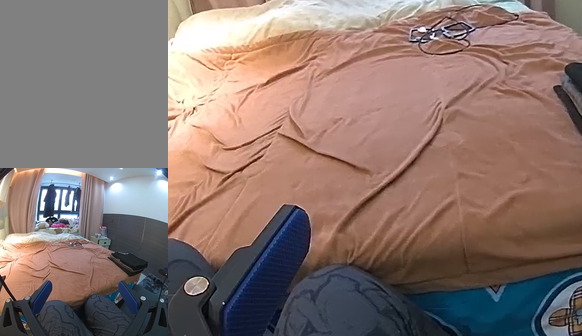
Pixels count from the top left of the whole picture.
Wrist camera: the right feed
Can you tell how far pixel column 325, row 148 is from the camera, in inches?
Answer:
24.5 in
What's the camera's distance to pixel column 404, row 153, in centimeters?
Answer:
56.3 cm
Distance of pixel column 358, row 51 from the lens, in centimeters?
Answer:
100.2 cm
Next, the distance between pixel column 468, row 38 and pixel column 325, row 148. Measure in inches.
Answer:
22.8 in
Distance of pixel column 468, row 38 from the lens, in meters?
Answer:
0.963 m
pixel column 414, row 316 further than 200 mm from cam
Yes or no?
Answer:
Yes
